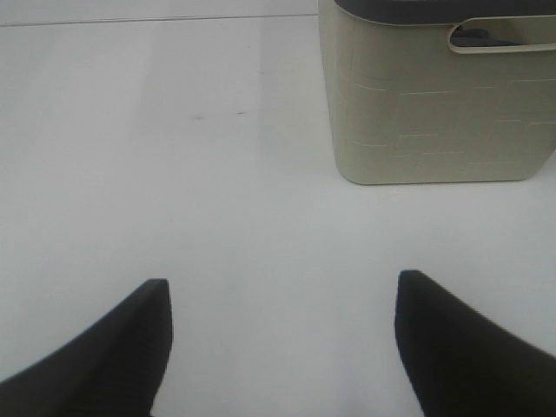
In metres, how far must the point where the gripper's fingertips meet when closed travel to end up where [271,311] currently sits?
0.252

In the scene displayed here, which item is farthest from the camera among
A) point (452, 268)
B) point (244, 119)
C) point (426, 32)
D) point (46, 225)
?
point (244, 119)

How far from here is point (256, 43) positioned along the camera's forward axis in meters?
0.622

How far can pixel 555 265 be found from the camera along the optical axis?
0.378 meters

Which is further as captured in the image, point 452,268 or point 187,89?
point 187,89

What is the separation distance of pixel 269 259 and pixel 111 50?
0.420 m

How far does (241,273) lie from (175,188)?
0.127m

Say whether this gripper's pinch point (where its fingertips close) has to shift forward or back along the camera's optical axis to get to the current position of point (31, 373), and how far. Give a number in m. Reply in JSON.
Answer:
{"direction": "back", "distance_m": 0.046}

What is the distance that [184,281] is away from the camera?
1.265 ft

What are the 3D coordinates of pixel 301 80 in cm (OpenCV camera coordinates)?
(3.1, -14.7, 56.3)

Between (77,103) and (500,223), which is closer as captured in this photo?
(500,223)

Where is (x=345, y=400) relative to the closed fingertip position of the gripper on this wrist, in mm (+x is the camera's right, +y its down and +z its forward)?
(48, 118, 196)

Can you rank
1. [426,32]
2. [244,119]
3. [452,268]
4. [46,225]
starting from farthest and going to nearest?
[244,119]
[46,225]
[452,268]
[426,32]

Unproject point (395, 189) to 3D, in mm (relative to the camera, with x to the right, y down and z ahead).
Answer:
(119, -4, 440)

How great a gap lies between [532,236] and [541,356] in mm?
371

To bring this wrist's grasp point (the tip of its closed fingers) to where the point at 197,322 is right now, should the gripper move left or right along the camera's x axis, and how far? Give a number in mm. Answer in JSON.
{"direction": "left", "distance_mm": 67}

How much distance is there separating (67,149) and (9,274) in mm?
161

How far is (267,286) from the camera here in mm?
378

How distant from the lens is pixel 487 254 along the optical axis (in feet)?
1.274

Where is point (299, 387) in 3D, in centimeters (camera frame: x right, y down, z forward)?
(1.6, 14.4, 32.4)

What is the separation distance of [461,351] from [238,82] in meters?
0.519

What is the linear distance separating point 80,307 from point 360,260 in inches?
9.68

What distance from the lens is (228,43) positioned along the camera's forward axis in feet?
2.046

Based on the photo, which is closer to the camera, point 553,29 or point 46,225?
point 553,29

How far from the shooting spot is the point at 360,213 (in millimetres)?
423

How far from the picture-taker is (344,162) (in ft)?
1.426

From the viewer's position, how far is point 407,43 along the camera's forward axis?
1.026 feet
